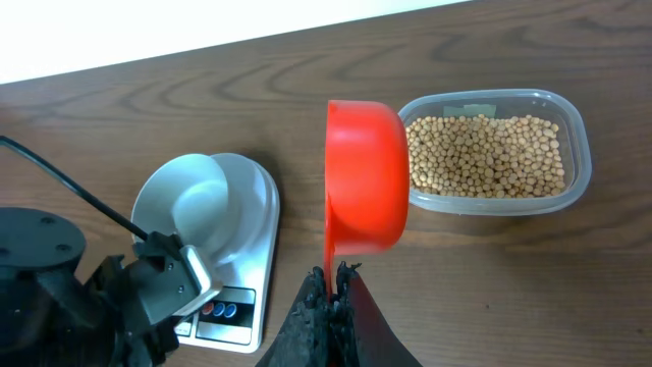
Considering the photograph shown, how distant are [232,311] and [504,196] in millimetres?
289

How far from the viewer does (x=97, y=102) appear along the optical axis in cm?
60.7

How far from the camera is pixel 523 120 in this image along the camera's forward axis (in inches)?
12.32

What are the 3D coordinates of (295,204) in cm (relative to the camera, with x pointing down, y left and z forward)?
(2.7, 3.2, 40.0)

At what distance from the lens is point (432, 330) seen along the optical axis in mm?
305

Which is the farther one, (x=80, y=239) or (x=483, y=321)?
(x=483, y=321)

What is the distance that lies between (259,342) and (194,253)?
13.6 centimetres

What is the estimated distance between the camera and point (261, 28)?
0.531m

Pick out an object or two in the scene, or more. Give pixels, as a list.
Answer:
- clear plastic tub (576, 153)
- red scoop (364, 174)

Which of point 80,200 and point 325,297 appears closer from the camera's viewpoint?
point 325,297

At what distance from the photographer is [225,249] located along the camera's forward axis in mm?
354

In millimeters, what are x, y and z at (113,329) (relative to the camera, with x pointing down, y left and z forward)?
(111, 156, 245)

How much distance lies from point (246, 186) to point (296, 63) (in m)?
0.223

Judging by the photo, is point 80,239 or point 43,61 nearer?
point 80,239

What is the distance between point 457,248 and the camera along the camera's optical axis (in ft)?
1.077

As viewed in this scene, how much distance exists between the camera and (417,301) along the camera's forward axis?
0.318 meters

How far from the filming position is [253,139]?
462 millimetres

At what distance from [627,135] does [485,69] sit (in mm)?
159
